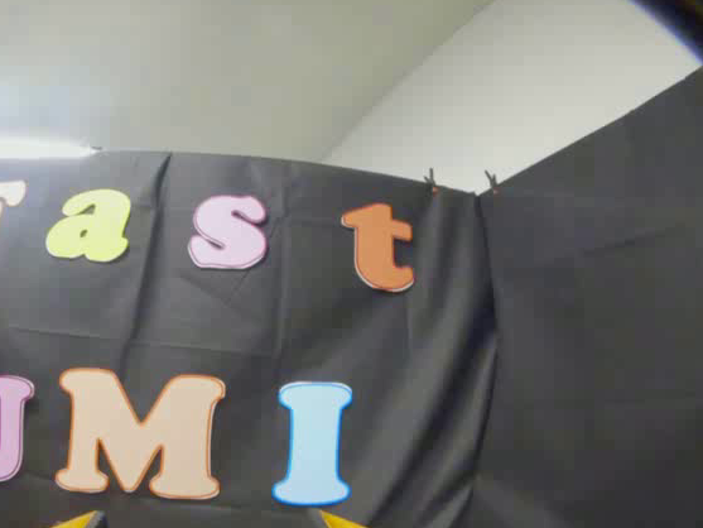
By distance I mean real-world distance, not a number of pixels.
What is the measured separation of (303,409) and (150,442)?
1.107 ft

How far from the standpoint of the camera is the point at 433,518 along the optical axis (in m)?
0.804

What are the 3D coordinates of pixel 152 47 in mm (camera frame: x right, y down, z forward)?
(-658, -1049, 1310)

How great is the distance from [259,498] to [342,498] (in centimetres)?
17.9

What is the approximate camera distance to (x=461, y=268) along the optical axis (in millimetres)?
1134

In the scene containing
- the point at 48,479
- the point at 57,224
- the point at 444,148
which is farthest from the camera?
the point at 444,148

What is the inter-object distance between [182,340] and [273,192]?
533 mm

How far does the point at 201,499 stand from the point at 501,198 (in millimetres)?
1220

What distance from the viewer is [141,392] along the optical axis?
0.750 meters

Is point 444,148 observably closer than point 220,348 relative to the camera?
No

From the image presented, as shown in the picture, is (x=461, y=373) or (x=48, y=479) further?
(x=461, y=373)

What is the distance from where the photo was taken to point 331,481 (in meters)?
0.752

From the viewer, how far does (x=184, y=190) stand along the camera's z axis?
3.492 feet

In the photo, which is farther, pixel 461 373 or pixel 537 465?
pixel 461 373

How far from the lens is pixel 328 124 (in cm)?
230.4

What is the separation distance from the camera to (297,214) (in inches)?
43.24

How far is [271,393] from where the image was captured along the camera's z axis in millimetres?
830

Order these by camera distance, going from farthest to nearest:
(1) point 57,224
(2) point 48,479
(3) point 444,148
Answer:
(3) point 444,148 → (1) point 57,224 → (2) point 48,479

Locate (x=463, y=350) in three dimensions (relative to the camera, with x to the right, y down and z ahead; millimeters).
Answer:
(287, 226, 990)

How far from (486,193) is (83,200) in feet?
3.929

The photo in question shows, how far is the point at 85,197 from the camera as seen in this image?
978 mm

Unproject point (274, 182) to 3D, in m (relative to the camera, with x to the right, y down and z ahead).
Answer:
(-0.202, -0.268, 1.147)

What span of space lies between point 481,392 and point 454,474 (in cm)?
23.8
